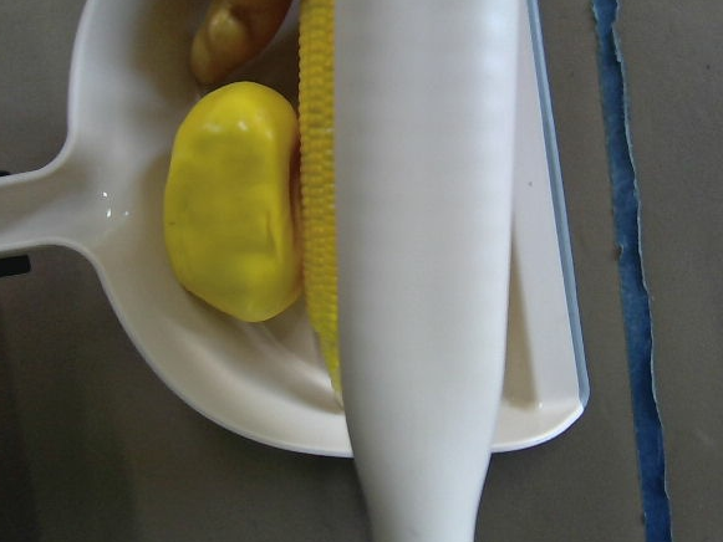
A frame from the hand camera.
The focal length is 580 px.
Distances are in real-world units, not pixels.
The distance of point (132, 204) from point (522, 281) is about 160 millimetres.
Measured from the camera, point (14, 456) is 333 millimetres away.
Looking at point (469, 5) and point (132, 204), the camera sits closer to point (469, 5).
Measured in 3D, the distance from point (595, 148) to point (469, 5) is 148 millimetres.
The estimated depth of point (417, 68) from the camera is 96 millimetres.
